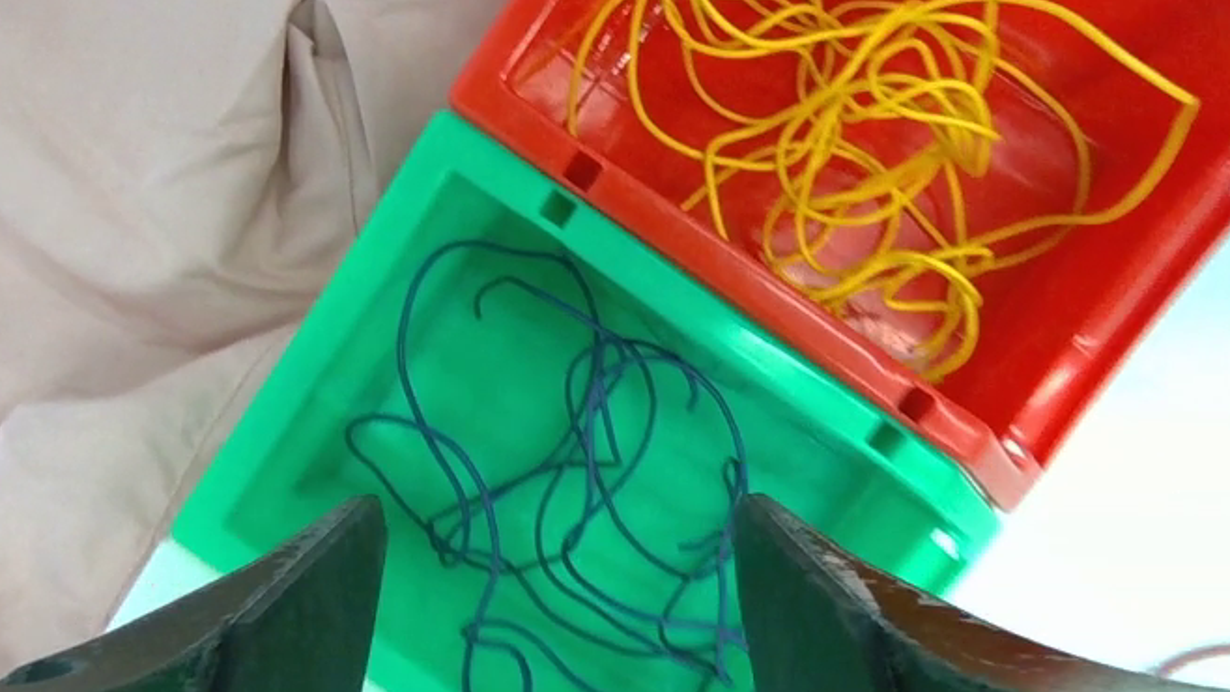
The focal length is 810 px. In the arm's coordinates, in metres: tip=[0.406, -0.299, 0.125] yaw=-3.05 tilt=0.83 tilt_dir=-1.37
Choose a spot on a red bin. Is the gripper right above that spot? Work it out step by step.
Red bin: pixel (1212, 15)
Going straight down, the gripper lands at: (599, 447)
Error right in the picture: about 0.139 m
Error up in the picture: about 0.101 m
Picture right, in the arm's axes = (cos(yaw), sin(yaw)) = (cos(-3.05), sin(-3.05)) = (-0.996, -0.091)
Picture up, in the arm's axes = (-sin(yaw), cos(yaw)) = (0.091, -0.996)
Move = error right * picture right + error up * picture up = 0.139 * (-0.996, -0.091) + 0.101 * (0.091, -0.996) = (-0.129, -0.113) m
Goal = tip + move = (0.406, -0.299) + (-0.129, -0.113) = (0.277, -0.412) m
Distance to move = sqrt((-0.129)^2 + (-0.113)^2) = 0.171 m
Lined up (within 0.02 m)? 0.171 >= 0.02, so no
